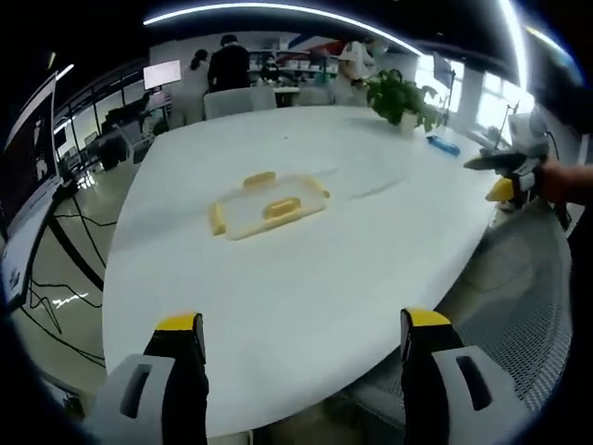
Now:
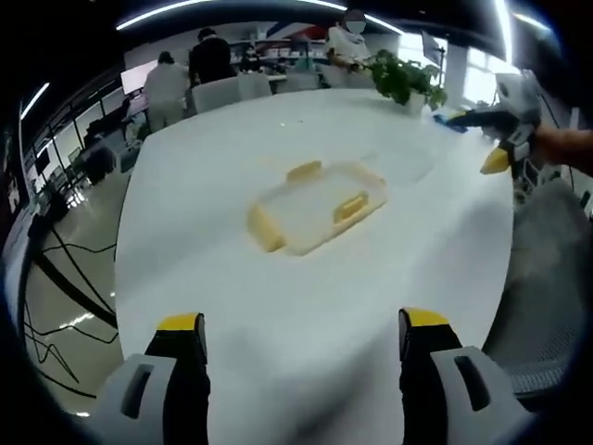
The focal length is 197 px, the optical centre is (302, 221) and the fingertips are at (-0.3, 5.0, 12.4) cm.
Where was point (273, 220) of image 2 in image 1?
[222, 213]
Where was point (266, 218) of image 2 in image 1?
[218, 212]
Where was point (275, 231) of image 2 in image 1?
[221, 221]
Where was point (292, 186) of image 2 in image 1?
[247, 191]
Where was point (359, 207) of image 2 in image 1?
[291, 209]
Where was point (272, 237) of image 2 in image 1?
[217, 225]
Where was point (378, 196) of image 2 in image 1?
[315, 203]
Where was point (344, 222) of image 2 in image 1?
[274, 219]
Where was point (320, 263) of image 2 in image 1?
[244, 247]
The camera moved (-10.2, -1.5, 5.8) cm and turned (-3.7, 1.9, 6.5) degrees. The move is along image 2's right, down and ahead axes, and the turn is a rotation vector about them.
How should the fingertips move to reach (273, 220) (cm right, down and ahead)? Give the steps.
Same point in image 1: (222, 213)
Lens distortion: too large to triangulate
Estimated depth: about 24.3 cm
Right of the camera = (x - centre x) * depth / focal length = (273 - 302) * 24.3 / 197 = -3.6 cm
Down from the camera = (y - centre y) * depth / focal length = (220 - 221) * 24.3 / 197 = -0.1 cm
From the fingertips = (right, down, depth) - fingertips = (-3.6, -0.1, 24.3) - (-0.3, 5.0, 12.4) = (-3.3, -5.1, 11.9) cm
Would the fingertips close on that exact spot? no
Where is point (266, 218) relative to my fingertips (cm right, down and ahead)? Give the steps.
Same point in image 1: (218, 212)
Lens distortion: too large to triangulate
Estimated depth: about 23.3 cm
Right of the camera = (x - centre x) * depth / focal length = (266 - 302) * 23.3 / 197 = -4.3 cm
Down from the camera = (y - centre y) * depth / focal length = (218 - 221) * 23.3 / 197 = -0.4 cm
From the fingertips = (right, down, depth) - fingertips = (-4.3, -0.4, 23.3) - (-0.3, 5.0, 12.4) = (-4.0, -5.4, 10.9) cm
Would the fingertips close on that exact spot? no
